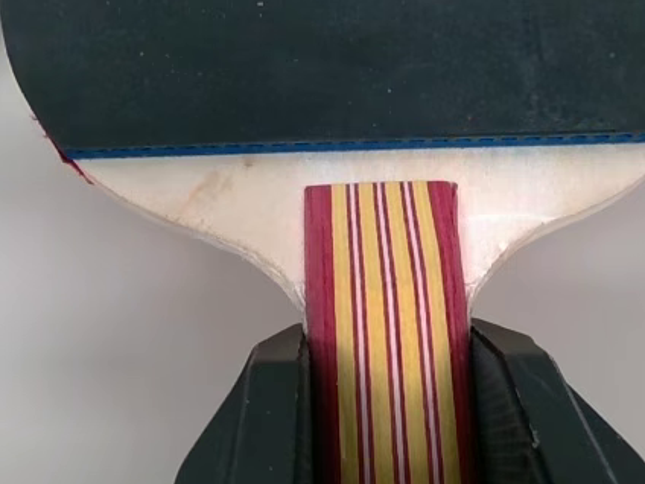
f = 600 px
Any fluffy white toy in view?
No.
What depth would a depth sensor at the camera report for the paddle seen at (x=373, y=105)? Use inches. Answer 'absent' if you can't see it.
4.2
